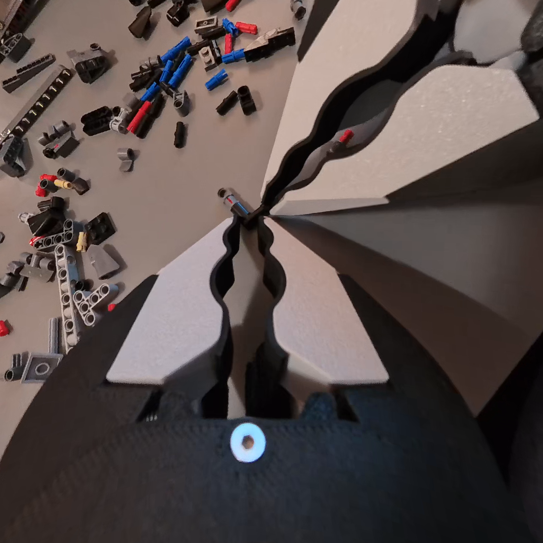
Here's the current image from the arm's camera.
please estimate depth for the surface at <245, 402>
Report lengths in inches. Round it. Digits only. 6
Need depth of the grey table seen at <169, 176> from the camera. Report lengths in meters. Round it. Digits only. 0.17
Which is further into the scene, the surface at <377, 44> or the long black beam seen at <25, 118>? long black beam seen at <25, 118>
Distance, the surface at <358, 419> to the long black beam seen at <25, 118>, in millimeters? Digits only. 284
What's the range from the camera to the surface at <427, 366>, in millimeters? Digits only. 71
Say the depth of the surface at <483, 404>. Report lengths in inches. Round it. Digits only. 5
